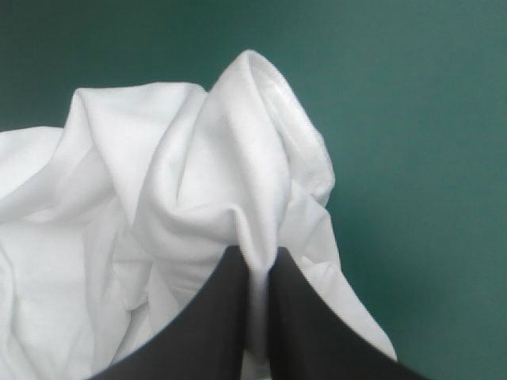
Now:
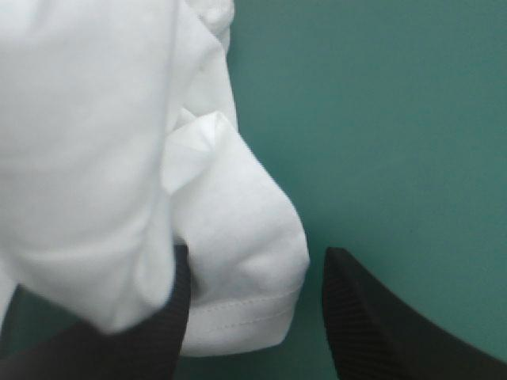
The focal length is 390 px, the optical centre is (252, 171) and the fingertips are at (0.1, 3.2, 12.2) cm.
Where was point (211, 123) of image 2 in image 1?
[325, 269]
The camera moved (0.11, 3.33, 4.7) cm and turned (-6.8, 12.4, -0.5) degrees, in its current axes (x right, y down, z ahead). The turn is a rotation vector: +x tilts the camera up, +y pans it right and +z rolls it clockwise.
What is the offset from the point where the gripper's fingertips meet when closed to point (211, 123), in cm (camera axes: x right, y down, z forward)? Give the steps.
Match in image 1: (325, 269)
Lens distortion: small
With the camera's turn undone = (325, 269) rotated by (6.8, -12.4, 0.5) degrees = (238, 220)
Shift in y = 220 - 123 = 97 px
Pixels from centre = 220 - 171 = 49 px
Depth = (focal length × move down - pixels from centre × move ahead) / shift = (390 × 3.33 - 49 × 4.7) / 97 = (1298.7 - 230.3) / 97 = 1068.4 / 97 = 11.0 cm
Right of the camera = (x - centre x) × depth / focal length = (211 - 252) × 11.0 / 390 = -1.2 cm
Down from the camera = (y - centre y) × depth / focal length = (123 - 171) × 11.0 / 390 = -1.4 cm
Offset = (right, down, depth) - fingertips = (-1.2, -1.4, 11.0) - (0.1, 3.2, 12.2) = (-1.3, -4.6, -1.2) cm
If I closed now, would that point be between the fingertips? no
